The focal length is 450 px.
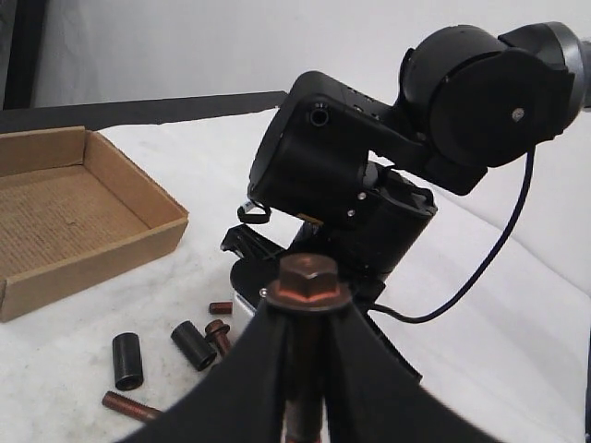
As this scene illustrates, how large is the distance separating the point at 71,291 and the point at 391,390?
1.051ft

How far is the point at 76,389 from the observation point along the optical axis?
28.6 centimetres

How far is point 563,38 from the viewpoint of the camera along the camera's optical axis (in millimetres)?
242

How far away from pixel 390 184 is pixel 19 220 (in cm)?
30.3

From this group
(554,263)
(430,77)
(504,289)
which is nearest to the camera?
(430,77)

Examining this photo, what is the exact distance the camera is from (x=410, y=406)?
7.0 cm

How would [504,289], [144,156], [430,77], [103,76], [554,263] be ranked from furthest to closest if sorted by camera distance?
[103,76] → [554,263] → [504,289] → [144,156] → [430,77]

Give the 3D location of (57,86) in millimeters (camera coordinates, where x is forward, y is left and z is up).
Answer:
(1396, 723, 351)

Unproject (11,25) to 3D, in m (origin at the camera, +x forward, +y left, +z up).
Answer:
(1.294, 0.801, 0.497)

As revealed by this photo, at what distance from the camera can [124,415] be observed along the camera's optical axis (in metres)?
0.285

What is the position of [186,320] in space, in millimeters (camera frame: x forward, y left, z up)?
(346, 83, -90)

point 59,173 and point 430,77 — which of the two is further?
point 59,173

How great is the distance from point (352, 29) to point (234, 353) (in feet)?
2.633

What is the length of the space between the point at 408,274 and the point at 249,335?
0.483m

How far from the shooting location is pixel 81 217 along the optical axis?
40.8 cm

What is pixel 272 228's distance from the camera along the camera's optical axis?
516 mm

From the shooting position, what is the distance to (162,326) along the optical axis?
35.0 cm

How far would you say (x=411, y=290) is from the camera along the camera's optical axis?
0.525 m

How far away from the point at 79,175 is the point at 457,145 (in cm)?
36.5

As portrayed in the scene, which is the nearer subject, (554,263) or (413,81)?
(413,81)

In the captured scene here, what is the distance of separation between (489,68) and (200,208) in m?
0.342

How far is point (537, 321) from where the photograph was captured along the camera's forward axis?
0.586 metres

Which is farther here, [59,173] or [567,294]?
[567,294]
